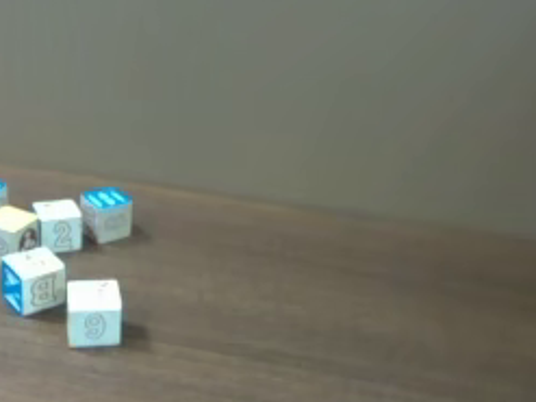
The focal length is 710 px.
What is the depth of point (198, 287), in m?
0.491
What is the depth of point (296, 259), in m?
0.542
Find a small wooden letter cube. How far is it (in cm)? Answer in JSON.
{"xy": [94, 296], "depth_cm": 41.8}
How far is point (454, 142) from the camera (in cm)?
60.1
